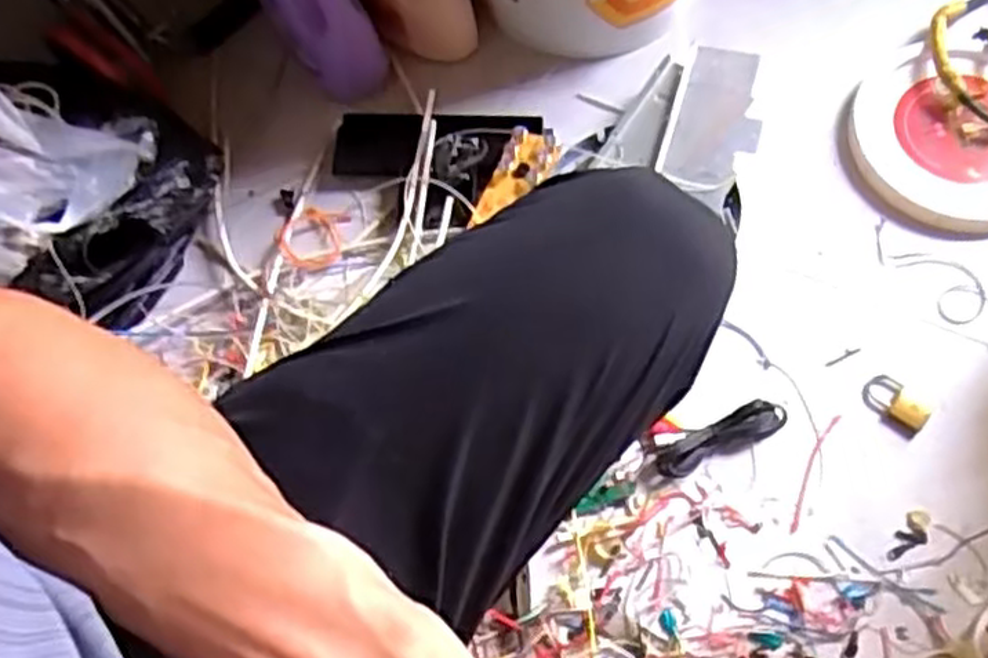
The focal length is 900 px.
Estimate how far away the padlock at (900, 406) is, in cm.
81.8
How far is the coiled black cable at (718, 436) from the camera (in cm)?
80.8
